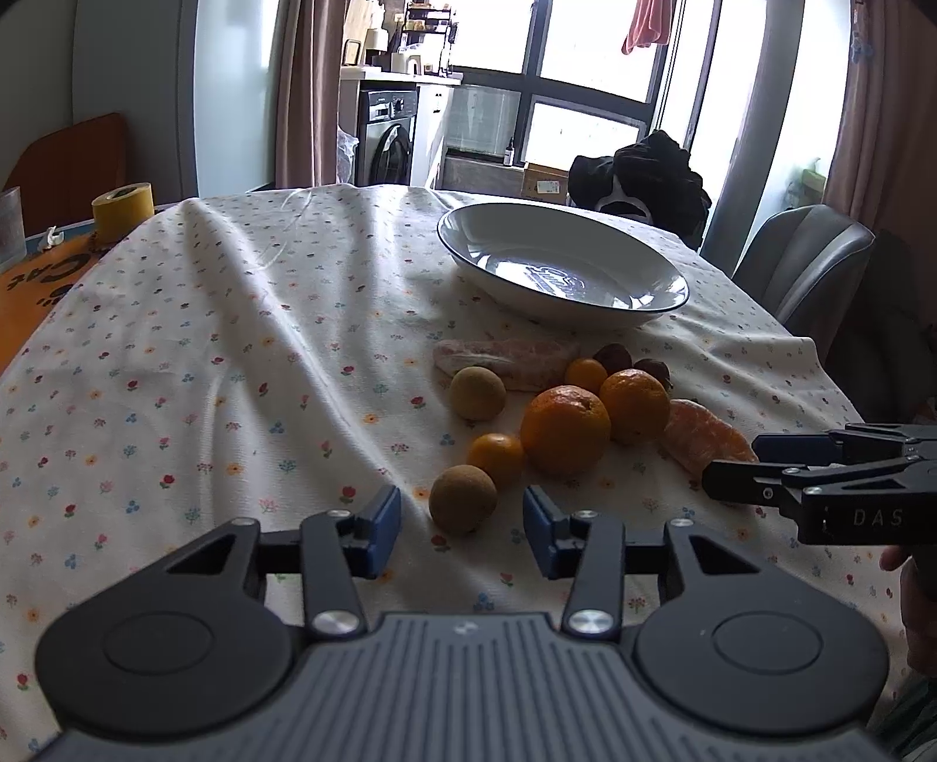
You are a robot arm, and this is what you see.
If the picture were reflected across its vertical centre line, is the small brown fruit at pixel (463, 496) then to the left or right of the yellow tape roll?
left
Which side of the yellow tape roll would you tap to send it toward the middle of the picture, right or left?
left
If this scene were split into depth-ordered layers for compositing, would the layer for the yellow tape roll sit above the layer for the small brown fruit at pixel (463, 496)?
no
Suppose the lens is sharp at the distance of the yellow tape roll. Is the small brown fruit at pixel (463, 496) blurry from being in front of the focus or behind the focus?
in front of the focus
